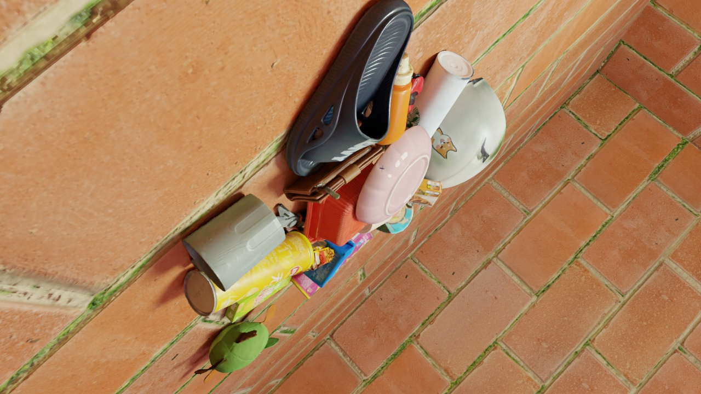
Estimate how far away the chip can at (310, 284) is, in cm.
117.7
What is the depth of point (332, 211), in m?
0.846
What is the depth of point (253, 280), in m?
0.751
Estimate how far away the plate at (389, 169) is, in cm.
85.1
